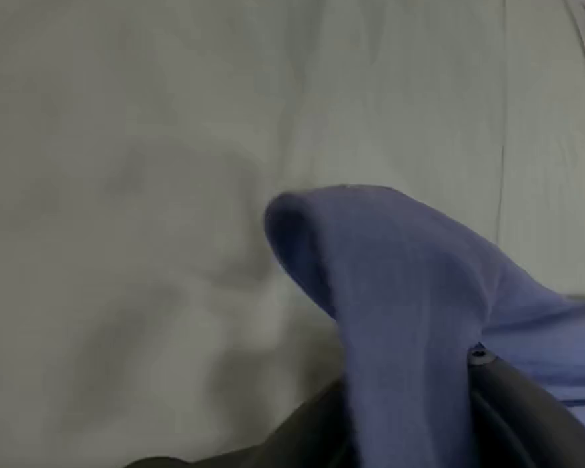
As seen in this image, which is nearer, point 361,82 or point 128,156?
point 128,156

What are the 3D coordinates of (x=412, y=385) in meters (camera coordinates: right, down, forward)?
(0.025, 0.036, 0.081)

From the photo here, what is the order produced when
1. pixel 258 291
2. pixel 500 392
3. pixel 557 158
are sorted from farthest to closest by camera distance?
1. pixel 557 158
2. pixel 258 291
3. pixel 500 392

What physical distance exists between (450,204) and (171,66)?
14.6cm

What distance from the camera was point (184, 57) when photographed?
0.145 meters

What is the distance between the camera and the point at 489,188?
19.8 cm

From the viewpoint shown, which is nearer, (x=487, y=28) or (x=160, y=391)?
(x=160, y=391)

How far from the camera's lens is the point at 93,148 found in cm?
12.3

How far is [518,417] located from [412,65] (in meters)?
0.202

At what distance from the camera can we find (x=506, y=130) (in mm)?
226

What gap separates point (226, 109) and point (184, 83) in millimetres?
20

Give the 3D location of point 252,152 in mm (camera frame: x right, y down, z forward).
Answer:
(-16, -31, 147)

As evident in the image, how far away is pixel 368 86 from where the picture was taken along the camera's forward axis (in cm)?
18.3

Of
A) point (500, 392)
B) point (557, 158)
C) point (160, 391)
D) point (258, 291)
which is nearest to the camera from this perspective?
point (500, 392)

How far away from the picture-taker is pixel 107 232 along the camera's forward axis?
0.119m

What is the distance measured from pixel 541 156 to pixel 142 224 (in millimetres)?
268

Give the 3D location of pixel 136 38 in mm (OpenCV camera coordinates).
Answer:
(-70, -74, 138)

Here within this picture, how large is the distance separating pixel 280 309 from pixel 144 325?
46 millimetres

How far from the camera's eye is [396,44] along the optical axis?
0.671 ft

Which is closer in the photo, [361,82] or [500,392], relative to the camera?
[500,392]

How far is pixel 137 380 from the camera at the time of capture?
0.361ft

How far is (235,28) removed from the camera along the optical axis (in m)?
0.159
